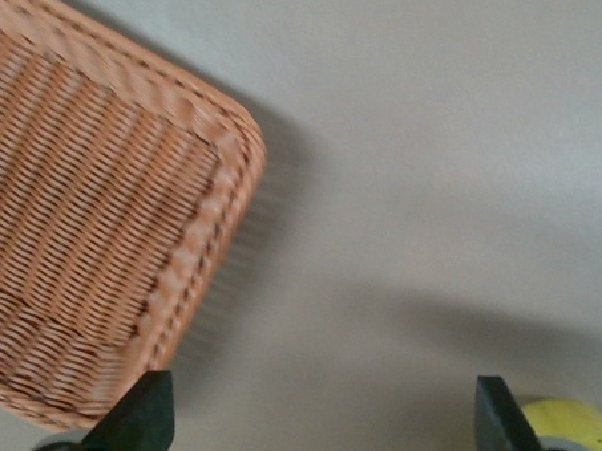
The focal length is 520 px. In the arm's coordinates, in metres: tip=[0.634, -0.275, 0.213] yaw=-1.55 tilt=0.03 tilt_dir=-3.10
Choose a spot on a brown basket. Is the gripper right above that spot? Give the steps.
Brown basket: at (95, 173)
Going straight down, the gripper lands at: (343, 260)
Offset right in the picture ≈ -0.175 m
Offset up in the picture ≈ 0.068 m
Picture right, in the arm's axes = (cos(yaw), sin(yaw)) = (cos(-1.55), sin(-1.55)) = (0.021, -1.000)
Picture up, in the arm's axes = (-sin(yaw), cos(yaw)) = (1.000, 0.021)
Move = offset right × picture right + offset up × picture up = -0.175 × (0.021, -1.000) + 0.068 × (1.000, 0.021) = (0.064, 0.176) m
Target = tip + move = (0.634, -0.275) + (0.064, 0.176) = (0.698, -0.099) m
Distance to move = √(0.064² + 0.176²) = 0.187 m
Lined up (within 0.02 m)? 0.187 ≥ 0.02, so no
